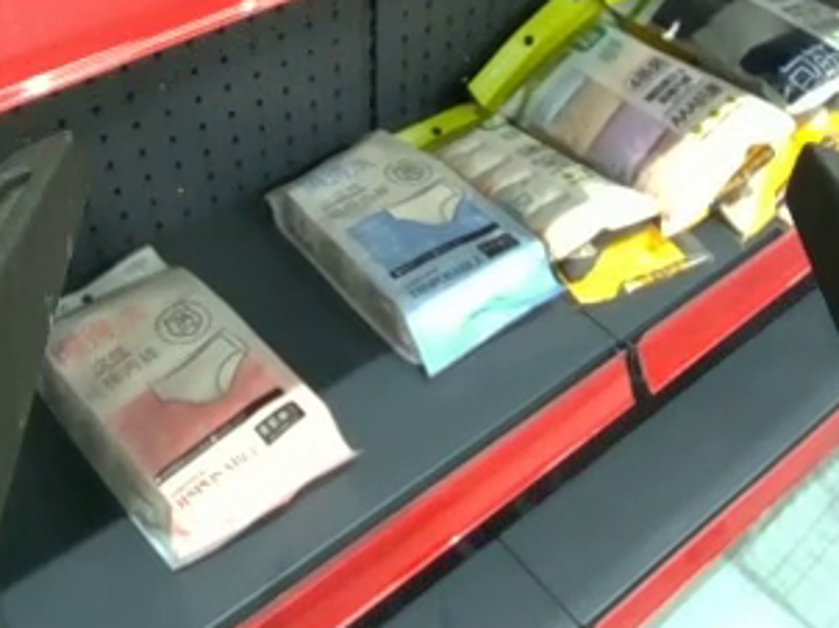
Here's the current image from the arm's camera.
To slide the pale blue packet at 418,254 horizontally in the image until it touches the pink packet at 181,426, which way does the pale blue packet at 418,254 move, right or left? Left.
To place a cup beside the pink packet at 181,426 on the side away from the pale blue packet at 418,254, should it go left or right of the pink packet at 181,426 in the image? Left.
